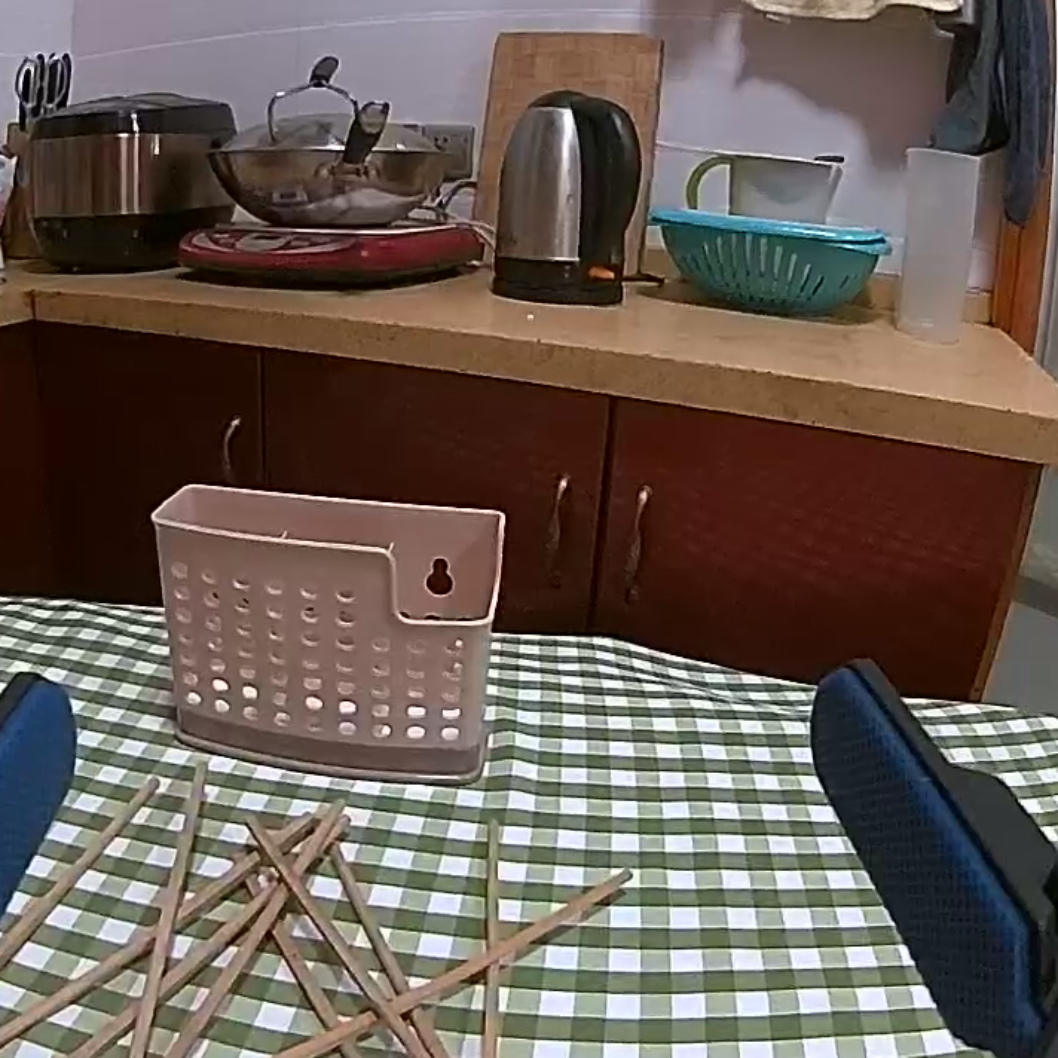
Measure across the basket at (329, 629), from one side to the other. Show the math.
Physical span ≈ 15.8 cm
Edge pixels: (307, 769), (331, 498)
Apparent span = √((331 - 307)² + (769 - 498)²) = 272 px
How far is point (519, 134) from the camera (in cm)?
98.1
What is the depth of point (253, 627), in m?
0.476
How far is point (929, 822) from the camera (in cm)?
8.1
